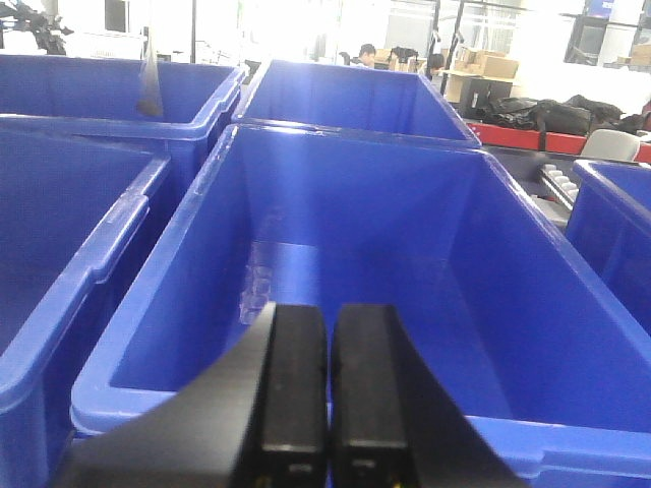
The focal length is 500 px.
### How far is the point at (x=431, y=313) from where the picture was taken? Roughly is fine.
About 61 centimetres.

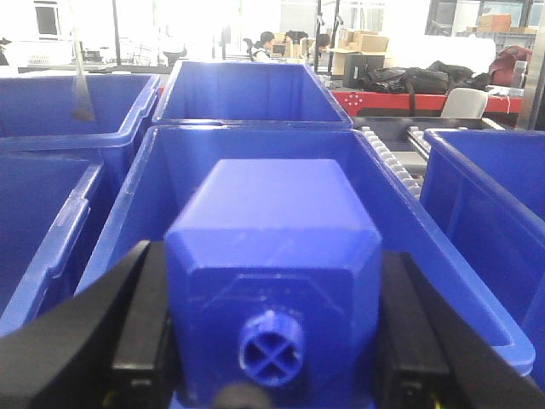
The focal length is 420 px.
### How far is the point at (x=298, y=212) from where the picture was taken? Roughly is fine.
About 9 centimetres.

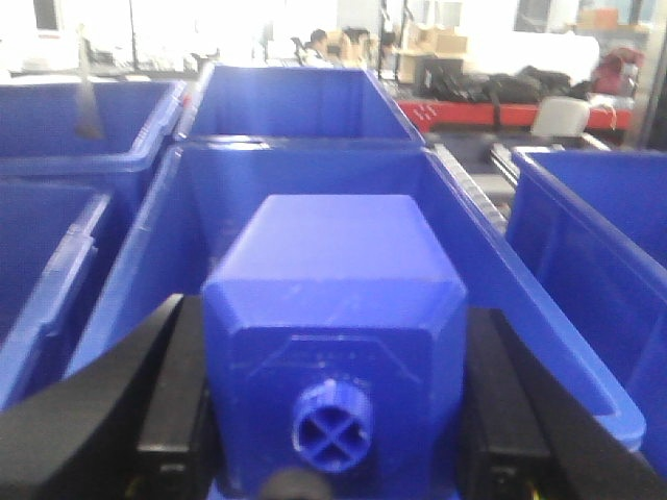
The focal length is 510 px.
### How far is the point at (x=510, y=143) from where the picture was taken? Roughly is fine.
About 126 centimetres.

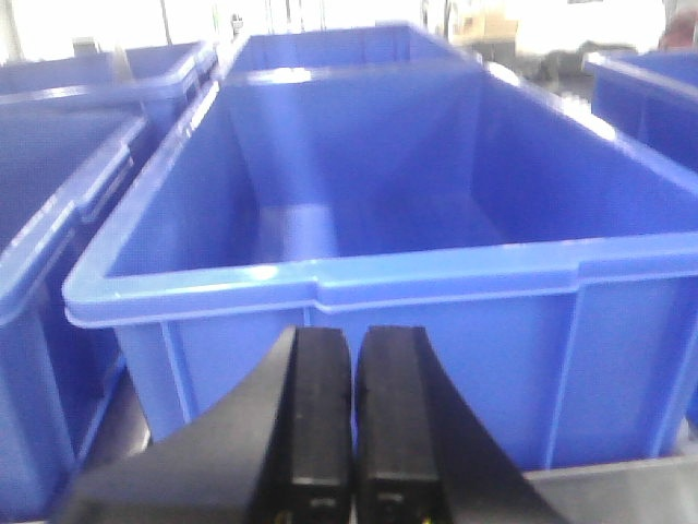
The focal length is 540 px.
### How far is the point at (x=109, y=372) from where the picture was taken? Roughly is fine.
About 40 centimetres.

